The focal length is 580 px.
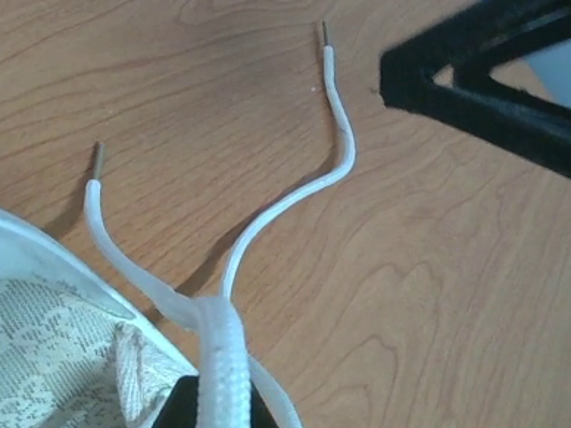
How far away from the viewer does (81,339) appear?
0.14 m

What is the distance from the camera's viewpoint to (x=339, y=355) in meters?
0.25

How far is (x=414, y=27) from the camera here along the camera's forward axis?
0.42 meters

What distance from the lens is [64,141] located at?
0.21 metres

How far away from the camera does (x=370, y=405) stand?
0.25 metres

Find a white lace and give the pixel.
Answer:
(222, 408)

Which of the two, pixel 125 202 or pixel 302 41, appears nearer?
pixel 125 202

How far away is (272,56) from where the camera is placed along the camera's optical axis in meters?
0.30

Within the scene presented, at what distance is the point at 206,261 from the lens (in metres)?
0.23

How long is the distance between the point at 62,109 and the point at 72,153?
19 mm

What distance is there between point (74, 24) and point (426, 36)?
0.14m

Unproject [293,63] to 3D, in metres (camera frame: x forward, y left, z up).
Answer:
(0.312, -0.004, 0.081)

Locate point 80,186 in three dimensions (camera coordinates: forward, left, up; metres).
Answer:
(0.203, 0.075, 0.010)

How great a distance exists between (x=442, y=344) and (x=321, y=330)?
0.08 meters

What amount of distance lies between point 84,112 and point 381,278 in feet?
0.53

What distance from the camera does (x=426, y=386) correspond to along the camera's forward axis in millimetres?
278

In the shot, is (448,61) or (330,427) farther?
(330,427)
